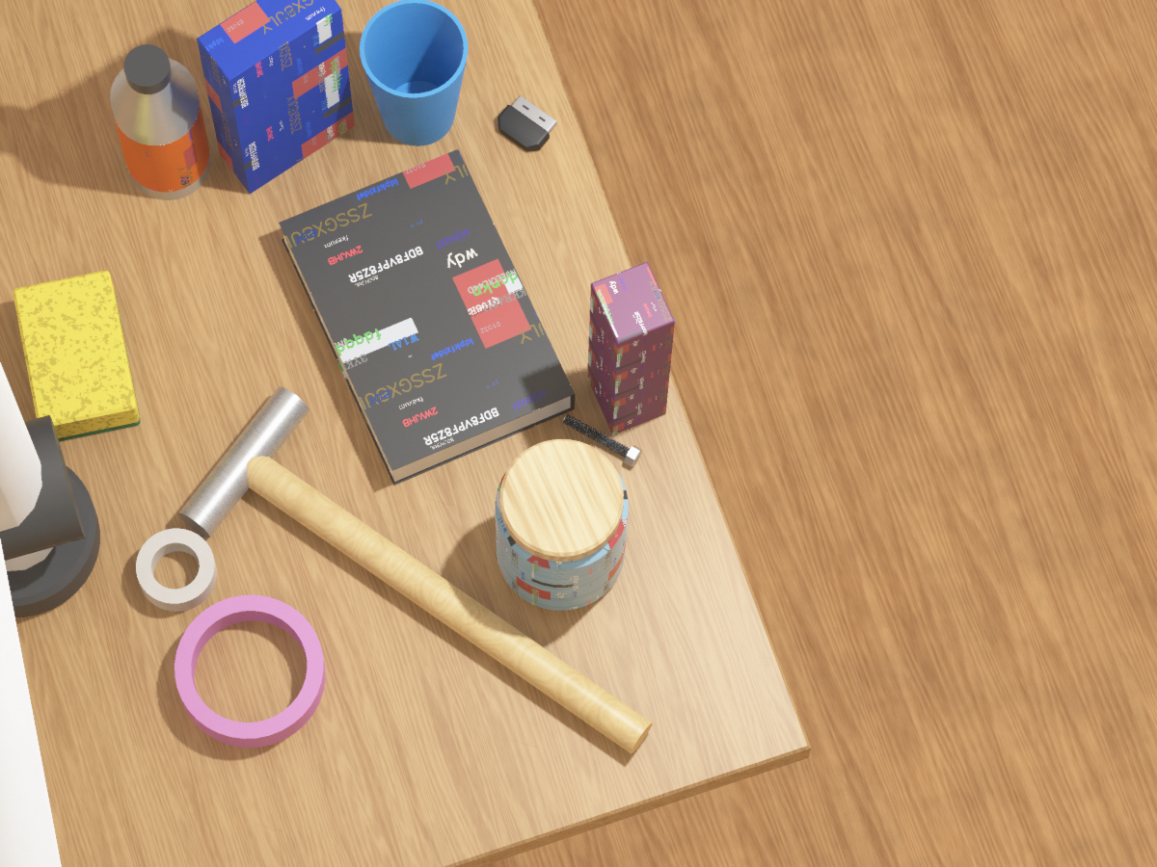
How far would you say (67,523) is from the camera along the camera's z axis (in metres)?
2.45

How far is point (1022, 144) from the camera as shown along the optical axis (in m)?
3.63

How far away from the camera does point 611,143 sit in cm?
362.8

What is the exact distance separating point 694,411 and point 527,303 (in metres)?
0.96

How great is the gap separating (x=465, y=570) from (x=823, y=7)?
1.25 metres

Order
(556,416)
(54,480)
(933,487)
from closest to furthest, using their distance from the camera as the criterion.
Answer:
(54,480), (556,416), (933,487)

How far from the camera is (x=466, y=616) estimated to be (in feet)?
8.30

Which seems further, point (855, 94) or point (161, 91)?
point (855, 94)

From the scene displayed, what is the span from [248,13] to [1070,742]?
128.4 cm

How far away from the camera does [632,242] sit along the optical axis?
11.799 feet

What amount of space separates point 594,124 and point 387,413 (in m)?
1.11

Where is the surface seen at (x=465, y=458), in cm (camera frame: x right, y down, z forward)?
(-7.6, 1.7, 259.3)

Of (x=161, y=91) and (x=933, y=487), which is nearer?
(x=161, y=91)

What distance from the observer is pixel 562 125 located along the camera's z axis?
267.2cm

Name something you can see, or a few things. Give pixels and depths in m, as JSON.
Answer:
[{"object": "sponge", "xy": [77, 354], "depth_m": 2.575}, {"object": "cup", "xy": [415, 68], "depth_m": 2.662}]

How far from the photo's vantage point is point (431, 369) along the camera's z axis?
2578mm

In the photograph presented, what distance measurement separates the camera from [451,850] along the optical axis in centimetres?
250.6

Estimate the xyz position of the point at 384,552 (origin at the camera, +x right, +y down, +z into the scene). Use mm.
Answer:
(-128, 79, 2544)
